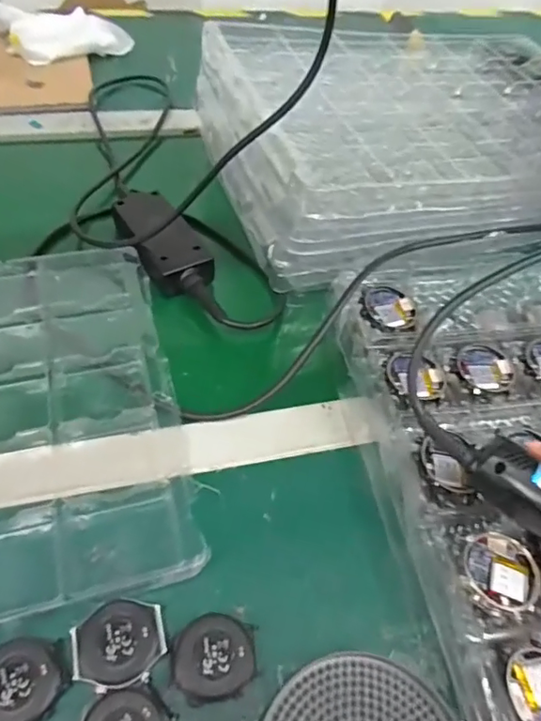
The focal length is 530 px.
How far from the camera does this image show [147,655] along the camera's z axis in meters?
0.302

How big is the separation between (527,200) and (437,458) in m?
0.296

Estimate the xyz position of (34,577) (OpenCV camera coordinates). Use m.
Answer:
(-0.146, 0.134, 0.330)

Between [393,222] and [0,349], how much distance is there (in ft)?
1.150

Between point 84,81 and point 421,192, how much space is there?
45.7 centimetres

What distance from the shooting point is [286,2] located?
138.6cm

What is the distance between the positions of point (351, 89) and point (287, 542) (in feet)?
1.462

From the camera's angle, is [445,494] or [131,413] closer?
[445,494]

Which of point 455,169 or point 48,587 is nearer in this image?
point 48,587

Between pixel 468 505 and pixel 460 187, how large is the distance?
0.284 m

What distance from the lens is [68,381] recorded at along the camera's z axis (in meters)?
0.417

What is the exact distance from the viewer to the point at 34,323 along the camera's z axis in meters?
0.451

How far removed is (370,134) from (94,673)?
1.570ft

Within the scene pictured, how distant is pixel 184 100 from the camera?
2.220 feet

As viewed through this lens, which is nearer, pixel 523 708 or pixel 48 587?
pixel 523 708

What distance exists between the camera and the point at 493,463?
31.9 cm

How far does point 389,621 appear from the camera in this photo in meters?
0.333

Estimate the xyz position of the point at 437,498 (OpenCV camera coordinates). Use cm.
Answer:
(10.9, 9.0, 34.8)

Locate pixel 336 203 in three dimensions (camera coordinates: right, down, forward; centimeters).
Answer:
(5.5, -13.1, 44.6)

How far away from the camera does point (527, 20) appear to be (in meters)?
0.915

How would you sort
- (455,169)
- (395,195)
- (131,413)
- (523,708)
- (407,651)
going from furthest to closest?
(455,169), (395,195), (131,413), (407,651), (523,708)

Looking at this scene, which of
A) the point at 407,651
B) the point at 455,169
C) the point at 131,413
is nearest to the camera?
the point at 407,651

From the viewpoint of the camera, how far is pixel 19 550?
33.7 centimetres
